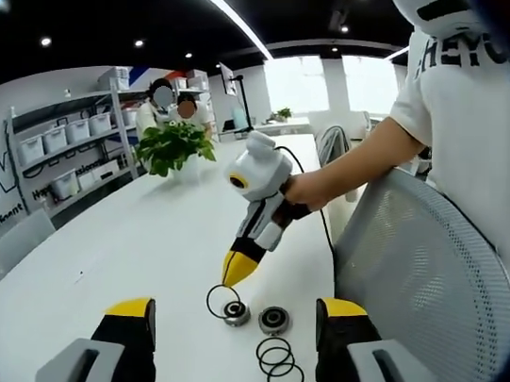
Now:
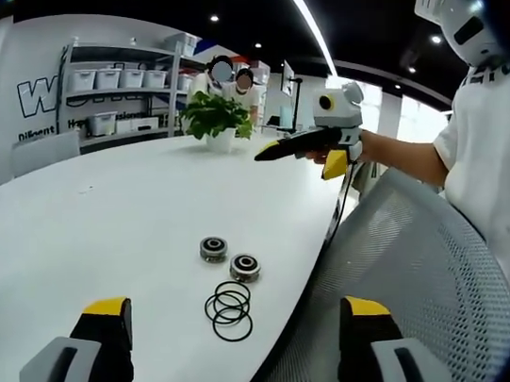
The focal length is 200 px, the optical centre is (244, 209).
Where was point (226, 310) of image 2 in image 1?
[275, 368]
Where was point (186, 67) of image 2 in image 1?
[126, 101]
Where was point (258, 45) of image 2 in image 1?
[189, 55]
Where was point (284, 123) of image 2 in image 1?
[239, 124]
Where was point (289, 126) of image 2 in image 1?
[245, 126]
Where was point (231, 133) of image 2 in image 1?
[194, 159]
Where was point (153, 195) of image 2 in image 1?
[146, 265]
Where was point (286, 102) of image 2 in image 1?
[234, 102]
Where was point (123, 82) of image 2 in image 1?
[71, 137]
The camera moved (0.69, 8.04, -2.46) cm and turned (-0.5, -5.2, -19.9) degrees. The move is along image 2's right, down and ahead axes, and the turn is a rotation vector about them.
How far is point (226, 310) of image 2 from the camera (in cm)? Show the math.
Match in image 1: (275, 368)
Lens distortion: too large to triangulate
Depth by eye ~ 21.0 cm
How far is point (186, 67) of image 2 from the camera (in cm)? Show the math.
Match in image 1: (126, 101)
Lens distortion: too large to triangulate
Depth by eye ~ 261.9 cm
